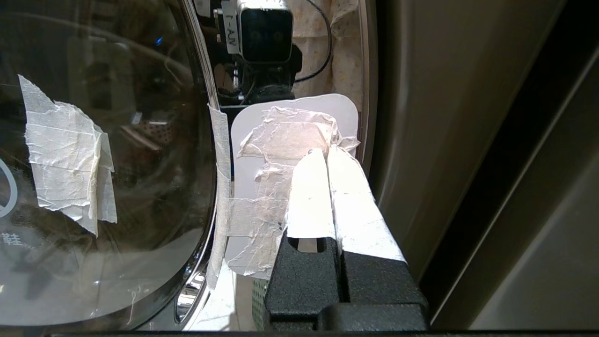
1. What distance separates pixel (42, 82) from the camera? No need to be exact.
~0.12 m
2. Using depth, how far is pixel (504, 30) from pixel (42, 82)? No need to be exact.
~0.18 m
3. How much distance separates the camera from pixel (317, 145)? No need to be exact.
~0.12 m
